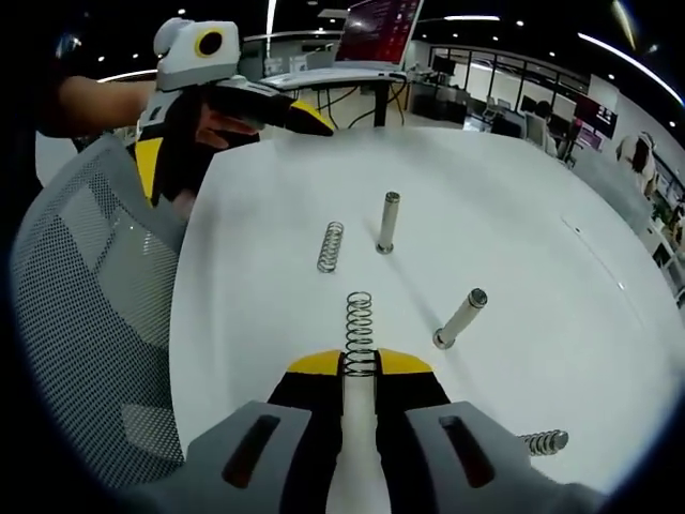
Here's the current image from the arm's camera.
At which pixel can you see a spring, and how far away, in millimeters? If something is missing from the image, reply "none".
<361, 313>, 165 mm
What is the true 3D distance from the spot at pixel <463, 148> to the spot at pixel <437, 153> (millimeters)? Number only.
121
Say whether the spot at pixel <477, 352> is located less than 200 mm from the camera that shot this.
yes
